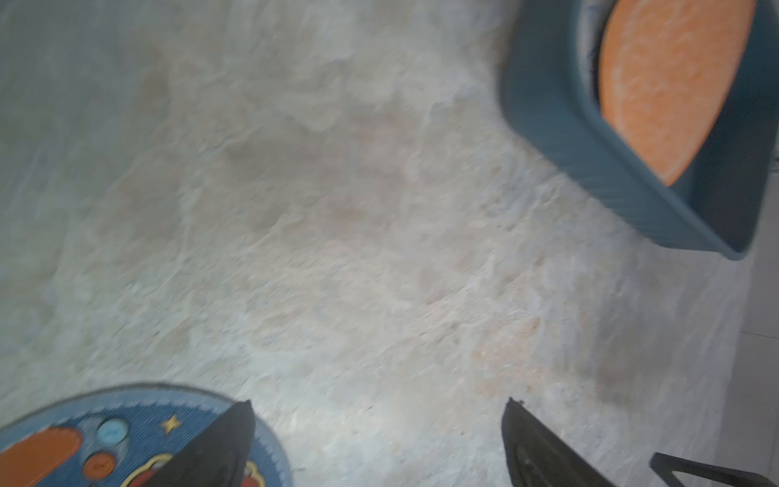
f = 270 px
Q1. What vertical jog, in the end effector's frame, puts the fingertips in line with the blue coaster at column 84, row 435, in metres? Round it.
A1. 0.05 m down

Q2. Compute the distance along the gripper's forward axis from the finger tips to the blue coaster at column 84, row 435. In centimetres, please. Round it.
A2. 2 cm

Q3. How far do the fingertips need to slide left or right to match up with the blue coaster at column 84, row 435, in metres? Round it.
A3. 0.15 m left

